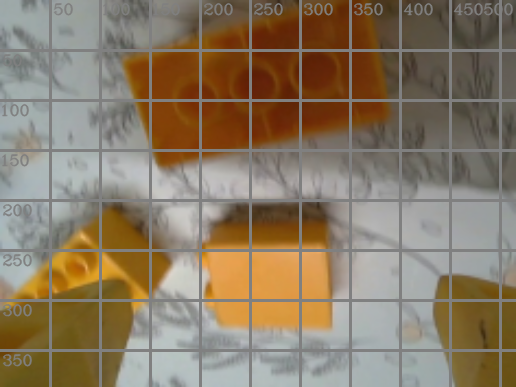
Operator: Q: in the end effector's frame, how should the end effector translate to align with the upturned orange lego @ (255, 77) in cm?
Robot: 0.7 left, 4.5 up
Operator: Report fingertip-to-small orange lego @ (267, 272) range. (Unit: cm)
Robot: 2.9
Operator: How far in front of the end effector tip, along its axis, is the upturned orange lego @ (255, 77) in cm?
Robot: 3.0
